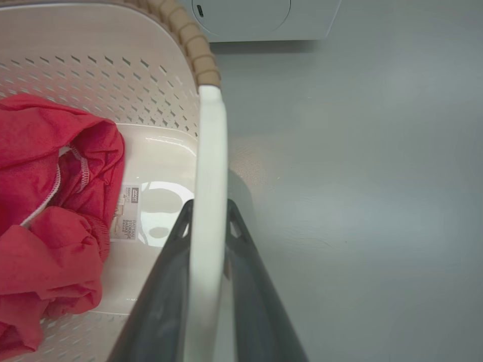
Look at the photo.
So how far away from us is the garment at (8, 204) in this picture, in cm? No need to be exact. Around 17 cm
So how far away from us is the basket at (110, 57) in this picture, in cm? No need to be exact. Around 16 cm
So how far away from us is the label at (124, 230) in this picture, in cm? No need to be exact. Around 22 cm
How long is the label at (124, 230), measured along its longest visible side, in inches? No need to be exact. Around 2 in
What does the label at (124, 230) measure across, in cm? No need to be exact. Around 2 cm
